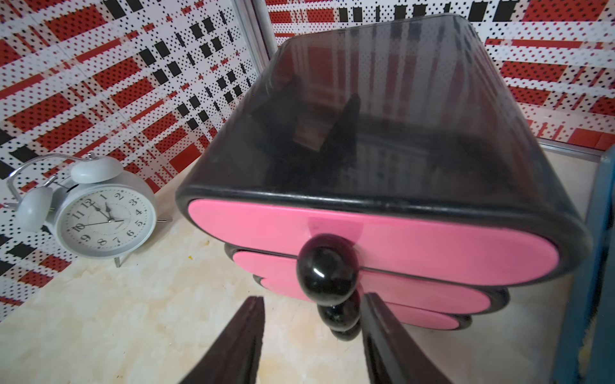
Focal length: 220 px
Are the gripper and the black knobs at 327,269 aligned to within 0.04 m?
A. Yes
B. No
A
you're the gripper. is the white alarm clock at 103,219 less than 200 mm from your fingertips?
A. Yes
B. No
B
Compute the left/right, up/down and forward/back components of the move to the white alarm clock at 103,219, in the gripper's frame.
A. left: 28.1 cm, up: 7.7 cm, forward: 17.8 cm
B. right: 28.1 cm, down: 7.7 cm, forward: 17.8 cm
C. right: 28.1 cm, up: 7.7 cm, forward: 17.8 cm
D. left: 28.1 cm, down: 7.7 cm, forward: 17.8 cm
D
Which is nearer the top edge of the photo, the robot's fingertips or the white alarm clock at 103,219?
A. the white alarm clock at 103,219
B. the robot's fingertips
A
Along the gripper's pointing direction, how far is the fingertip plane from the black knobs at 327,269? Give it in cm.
0.9 cm
